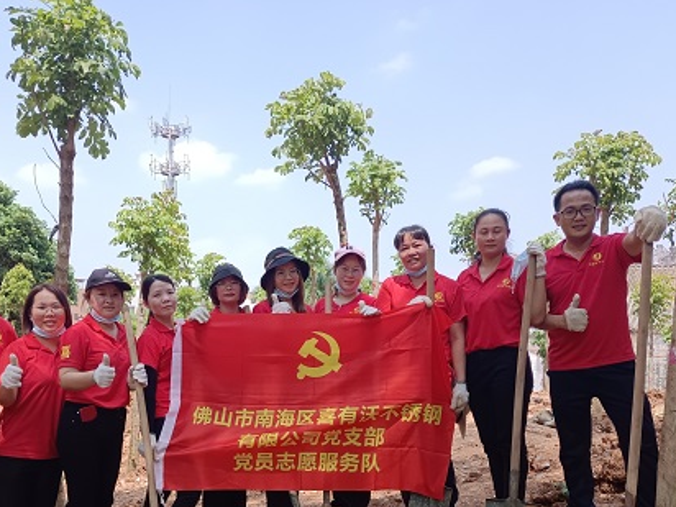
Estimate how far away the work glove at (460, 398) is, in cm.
348.0
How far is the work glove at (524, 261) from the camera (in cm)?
310.0
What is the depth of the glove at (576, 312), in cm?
300.0
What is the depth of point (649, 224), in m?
2.885
